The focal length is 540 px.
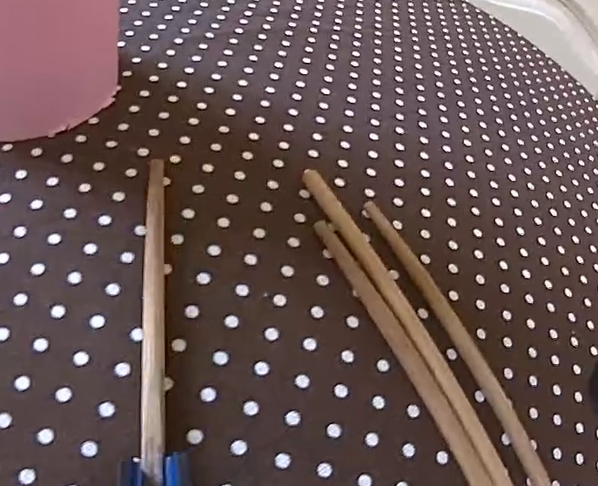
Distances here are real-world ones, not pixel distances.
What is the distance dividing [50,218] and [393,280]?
102mm

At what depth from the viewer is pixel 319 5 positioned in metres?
0.28

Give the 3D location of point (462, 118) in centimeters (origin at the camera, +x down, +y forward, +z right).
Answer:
(-6.2, 25.0, 8.2)

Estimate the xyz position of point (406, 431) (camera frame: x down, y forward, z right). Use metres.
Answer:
(0.048, 0.135, 0.030)

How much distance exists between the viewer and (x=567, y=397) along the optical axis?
161mm

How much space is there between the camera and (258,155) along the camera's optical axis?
18.4 centimetres

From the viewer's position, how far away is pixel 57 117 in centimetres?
16.2

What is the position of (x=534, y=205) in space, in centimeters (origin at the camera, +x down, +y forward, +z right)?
(-2.0, 22.4, 10.6)

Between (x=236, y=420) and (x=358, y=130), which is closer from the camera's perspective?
(x=236, y=420)

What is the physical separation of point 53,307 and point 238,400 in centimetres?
5.3

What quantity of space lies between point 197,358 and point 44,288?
0.04 m

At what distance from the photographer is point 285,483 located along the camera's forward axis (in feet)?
0.38

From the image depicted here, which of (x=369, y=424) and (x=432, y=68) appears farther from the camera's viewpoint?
(x=432, y=68)

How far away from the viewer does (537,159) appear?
9.72 inches

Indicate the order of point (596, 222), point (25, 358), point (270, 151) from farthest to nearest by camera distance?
1. point (596, 222)
2. point (270, 151)
3. point (25, 358)

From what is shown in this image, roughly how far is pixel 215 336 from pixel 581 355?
0.13 m

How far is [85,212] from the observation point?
14.8 centimetres

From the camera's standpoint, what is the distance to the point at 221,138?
0.18 meters

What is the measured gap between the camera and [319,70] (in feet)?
0.77

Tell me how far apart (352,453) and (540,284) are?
10.8 cm

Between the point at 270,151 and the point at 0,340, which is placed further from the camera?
the point at 270,151

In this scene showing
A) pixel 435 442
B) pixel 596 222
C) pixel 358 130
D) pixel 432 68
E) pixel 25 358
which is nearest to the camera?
pixel 25 358
